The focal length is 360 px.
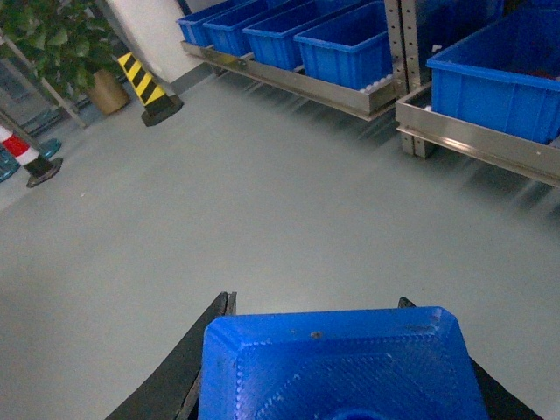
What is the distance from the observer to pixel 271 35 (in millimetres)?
1579

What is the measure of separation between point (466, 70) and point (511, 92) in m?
0.125

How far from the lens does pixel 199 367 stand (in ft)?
0.221

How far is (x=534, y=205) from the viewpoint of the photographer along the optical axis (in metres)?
1.164

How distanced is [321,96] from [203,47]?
1.277 m

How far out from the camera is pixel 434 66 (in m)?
0.973

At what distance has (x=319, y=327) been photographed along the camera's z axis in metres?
0.065

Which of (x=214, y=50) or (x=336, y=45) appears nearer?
(x=336, y=45)

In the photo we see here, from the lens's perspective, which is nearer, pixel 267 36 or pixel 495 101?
pixel 495 101

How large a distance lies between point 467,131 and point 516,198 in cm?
38.8

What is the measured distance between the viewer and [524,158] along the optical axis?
2.957 ft

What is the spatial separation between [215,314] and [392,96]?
1.392 metres

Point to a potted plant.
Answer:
(61, 44)

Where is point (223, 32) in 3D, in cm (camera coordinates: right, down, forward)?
(-36.3, -105.8, 199.1)

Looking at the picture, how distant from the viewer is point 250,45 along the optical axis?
1815 mm

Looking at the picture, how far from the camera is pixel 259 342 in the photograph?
0.203 ft

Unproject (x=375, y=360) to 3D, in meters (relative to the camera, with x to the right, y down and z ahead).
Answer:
(0.016, 0.025, 0.062)

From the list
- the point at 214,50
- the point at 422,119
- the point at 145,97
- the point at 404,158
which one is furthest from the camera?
the point at 145,97
